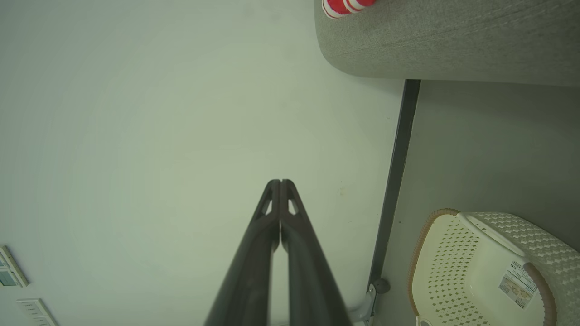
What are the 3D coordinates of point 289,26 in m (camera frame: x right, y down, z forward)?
(-0.001, -0.347, 0.508)

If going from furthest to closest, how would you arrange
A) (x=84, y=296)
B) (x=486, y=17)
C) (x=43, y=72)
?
(x=84, y=296)
(x=43, y=72)
(x=486, y=17)

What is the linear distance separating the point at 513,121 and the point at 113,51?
2.655ft

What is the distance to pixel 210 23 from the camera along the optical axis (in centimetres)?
48.0

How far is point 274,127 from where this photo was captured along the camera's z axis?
60.8cm

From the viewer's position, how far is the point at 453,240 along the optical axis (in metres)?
0.471

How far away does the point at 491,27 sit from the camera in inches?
5.31

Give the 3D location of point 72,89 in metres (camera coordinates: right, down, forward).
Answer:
(-0.487, -0.199, 0.484)

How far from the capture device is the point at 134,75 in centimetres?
49.6

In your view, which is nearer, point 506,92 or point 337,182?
point 506,92

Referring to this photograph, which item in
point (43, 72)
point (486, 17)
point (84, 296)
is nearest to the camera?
point (486, 17)

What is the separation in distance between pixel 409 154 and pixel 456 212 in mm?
350

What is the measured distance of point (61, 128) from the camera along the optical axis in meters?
0.511

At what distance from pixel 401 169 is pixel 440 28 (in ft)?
2.006

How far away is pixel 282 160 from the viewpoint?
0.654m

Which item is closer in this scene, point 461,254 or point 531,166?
point 531,166

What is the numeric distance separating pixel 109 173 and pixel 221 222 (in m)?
0.323

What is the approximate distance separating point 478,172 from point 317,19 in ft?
1.513

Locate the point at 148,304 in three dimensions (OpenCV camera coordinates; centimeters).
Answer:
(-52.2, 46.7, 80.9)

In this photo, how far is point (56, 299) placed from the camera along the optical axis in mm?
727

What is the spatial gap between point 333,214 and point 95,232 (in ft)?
2.405

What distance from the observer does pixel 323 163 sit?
0.680 metres

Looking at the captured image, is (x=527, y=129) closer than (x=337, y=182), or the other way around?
(x=527, y=129)
